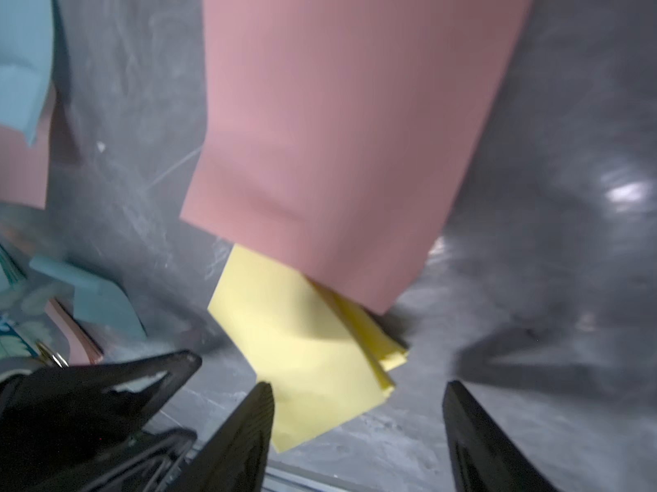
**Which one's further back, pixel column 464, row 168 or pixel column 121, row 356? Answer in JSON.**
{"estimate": "pixel column 121, row 356"}

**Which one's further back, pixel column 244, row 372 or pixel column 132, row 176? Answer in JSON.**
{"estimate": "pixel column 244, row 372"}

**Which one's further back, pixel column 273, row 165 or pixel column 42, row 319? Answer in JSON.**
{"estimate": "pixel column 42, row 319"}

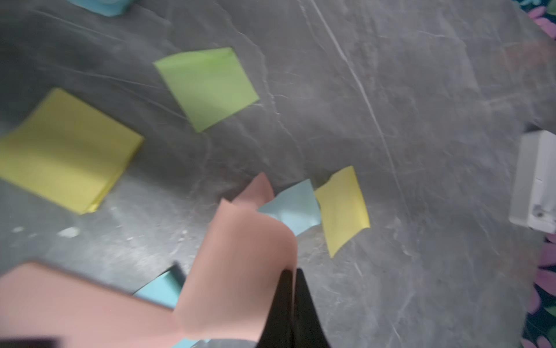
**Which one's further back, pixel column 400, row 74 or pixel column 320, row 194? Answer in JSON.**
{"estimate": "pixel column 400, row 74"}

